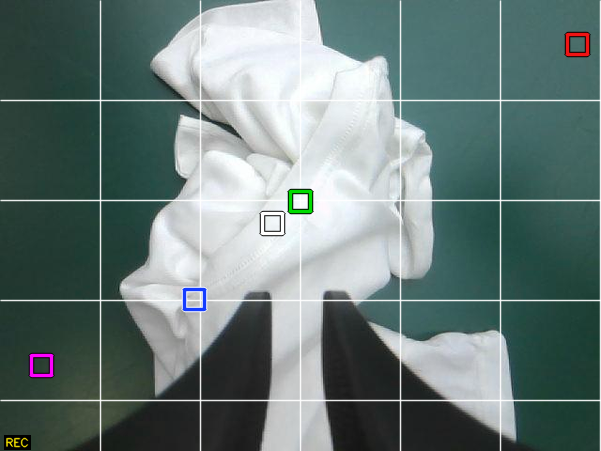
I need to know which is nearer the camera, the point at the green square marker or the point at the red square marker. The point at the green square marker.
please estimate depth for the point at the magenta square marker Approx. 31.3 centimetres.
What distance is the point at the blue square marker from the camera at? Approx. 26.7 centimetres.
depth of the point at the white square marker Approx. 26.1 centimetres.
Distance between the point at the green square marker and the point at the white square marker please Approx. 2.1 centimetres.
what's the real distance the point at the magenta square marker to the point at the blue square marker Approx. 13.2 centimetres.
